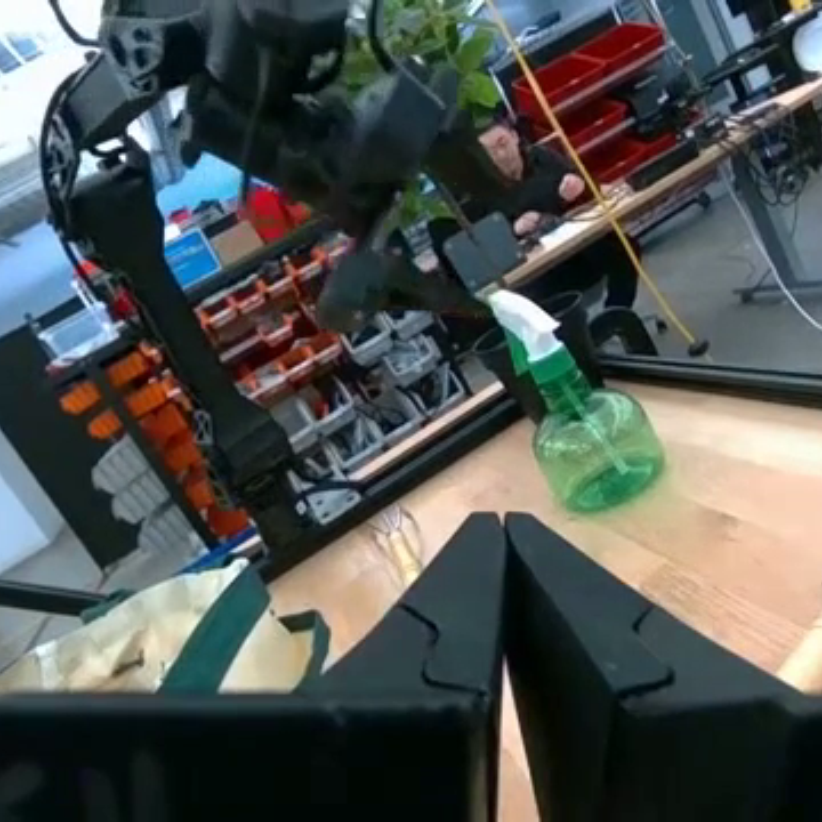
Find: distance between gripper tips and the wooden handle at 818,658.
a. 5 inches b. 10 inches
b. 10 inches
